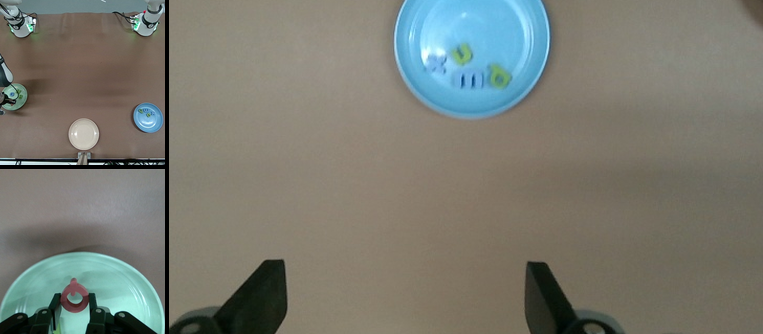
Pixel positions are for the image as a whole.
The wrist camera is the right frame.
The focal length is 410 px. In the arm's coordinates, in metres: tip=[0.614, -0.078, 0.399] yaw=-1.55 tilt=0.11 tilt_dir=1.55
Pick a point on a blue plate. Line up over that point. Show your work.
Blue plate: at (471, 8)
Spot straight below the gripper: (455, 151)
Offset right in the image ≈ 0.026 m
Offset up in the image ≈ 0.192 m
Image right, in the arm's axes = (cos(yaw), sin(yaw)) = (cos(-1.55), sin(-1.55)) = (0.021, -1.000)
Image up, in the arm's axes = (-sin(yaw), cos(yaw)) = (1.000, 0.021)
Move = offset right · image right + offset up · image up = 0.026 · (0.021, -1.000) + 0.192 · (1.000, 0.021) = (0.193, -0.022) m
Goal = tip + move = (0.614, -0.078) + (0.193, -0.022) = (0.807, -0.100) m
Distance to move = √(0.193² + (-0.022)²) = 0.194 m
Lined up already (within 0.02 m)? 0.194 ≥ 0.02, so no
